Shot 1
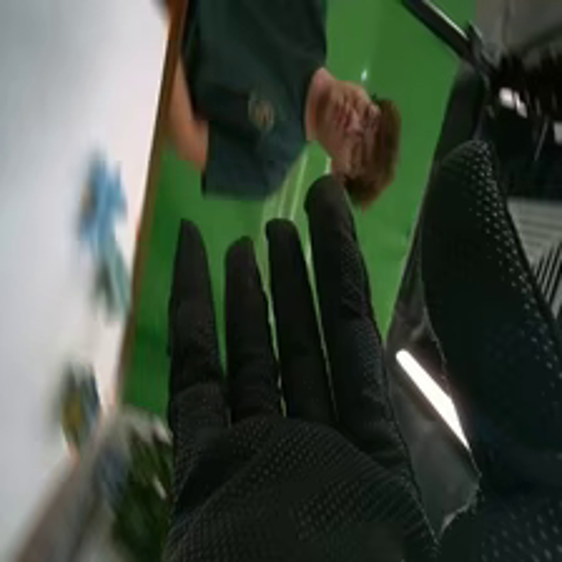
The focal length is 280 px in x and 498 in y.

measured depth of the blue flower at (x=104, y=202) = 233 millimeters.
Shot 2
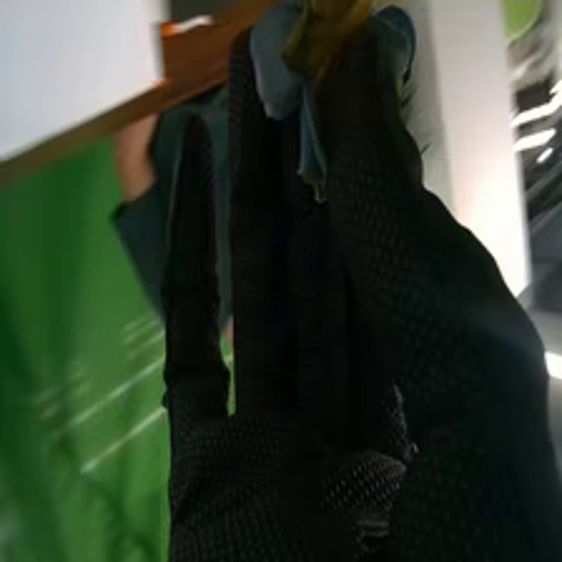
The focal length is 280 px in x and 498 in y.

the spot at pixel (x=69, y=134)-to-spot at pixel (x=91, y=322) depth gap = 816 millimeters.
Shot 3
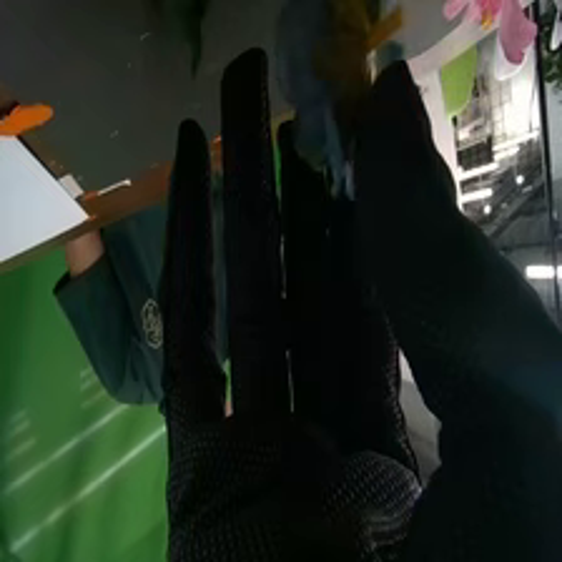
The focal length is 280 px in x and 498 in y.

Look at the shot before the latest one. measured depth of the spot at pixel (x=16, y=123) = 201 millimeters.
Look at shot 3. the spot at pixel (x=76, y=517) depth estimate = 1017 millimeters.
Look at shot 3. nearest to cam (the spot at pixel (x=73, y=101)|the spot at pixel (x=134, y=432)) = The spot at pixel (x=73, y=101).
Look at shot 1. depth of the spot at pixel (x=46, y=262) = 203 millimeters.
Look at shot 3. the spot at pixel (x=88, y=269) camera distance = 636 millimeters.
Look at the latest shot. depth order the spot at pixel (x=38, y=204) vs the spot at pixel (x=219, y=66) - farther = The spot at pixel (x=38, y=204).
